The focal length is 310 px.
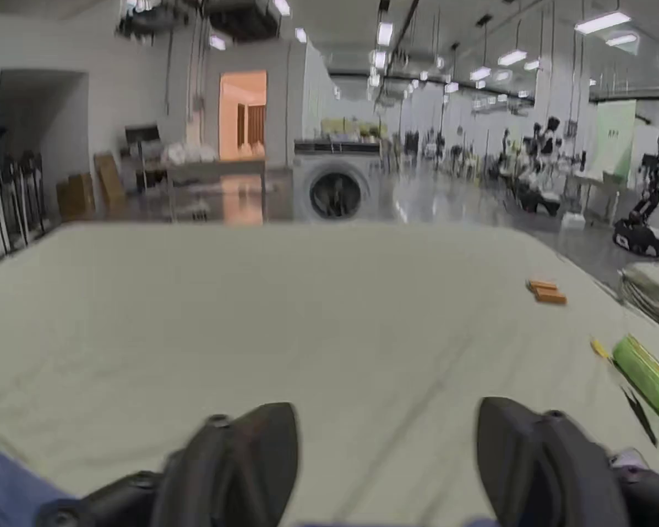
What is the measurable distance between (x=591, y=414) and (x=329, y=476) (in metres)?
0.332

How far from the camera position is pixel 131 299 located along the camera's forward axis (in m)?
0.594

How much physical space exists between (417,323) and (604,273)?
267.6 cm

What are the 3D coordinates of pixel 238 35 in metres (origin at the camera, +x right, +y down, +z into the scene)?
(-2.152, -4.721, 5.373)

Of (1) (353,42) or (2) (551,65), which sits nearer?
(2) (551,65)

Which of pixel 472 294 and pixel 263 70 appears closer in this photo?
pixel 472 294

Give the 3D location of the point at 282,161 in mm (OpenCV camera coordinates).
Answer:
(-1113, -2289, 6869)

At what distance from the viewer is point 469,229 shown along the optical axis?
3.420 ft

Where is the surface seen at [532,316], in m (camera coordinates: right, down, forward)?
(0.380, 0.102, 0.500)

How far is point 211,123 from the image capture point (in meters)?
6.591

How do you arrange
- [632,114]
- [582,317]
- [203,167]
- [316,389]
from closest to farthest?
[316,389] → [582,317] → [203,167] → [632,114]

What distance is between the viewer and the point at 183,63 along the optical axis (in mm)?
5441

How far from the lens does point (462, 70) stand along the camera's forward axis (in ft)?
22.563

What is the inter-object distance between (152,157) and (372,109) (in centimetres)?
526.1

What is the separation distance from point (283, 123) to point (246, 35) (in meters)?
2.195

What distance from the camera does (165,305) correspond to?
0.577 m

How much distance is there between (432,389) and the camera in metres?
0.363

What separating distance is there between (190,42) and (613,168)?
8.377 metres

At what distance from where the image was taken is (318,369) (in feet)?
1.354

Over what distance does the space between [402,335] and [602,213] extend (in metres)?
6.037

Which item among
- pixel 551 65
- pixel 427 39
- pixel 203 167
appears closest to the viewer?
pixel 203 167

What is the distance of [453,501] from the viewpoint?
0.219m

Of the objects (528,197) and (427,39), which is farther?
(427,39)
